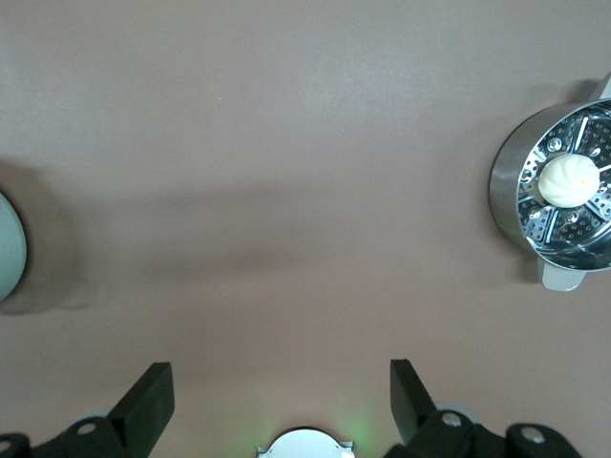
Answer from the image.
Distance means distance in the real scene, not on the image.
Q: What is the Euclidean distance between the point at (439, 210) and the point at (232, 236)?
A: 329mm.
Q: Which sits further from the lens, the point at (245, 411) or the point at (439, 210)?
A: The point at (245, 411).
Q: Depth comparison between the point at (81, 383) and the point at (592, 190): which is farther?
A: The point at (81, 383).
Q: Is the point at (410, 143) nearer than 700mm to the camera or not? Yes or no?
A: Yes.
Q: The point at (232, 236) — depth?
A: 588mm.
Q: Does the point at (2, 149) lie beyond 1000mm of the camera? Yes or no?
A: No.
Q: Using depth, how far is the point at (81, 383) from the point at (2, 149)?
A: 414mm.
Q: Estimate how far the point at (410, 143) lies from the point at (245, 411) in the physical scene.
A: 547mm.
